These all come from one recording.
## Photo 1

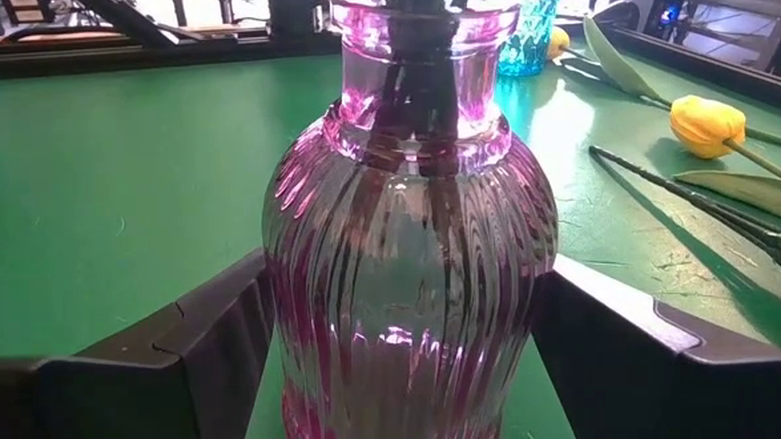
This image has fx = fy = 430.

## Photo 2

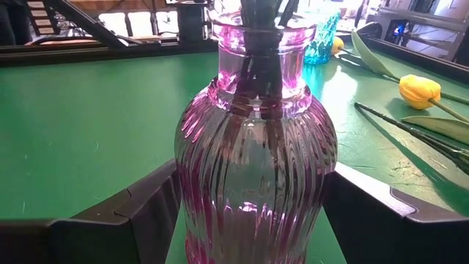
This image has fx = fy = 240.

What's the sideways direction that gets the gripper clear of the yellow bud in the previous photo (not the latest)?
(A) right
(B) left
B
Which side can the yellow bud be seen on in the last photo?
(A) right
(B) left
A
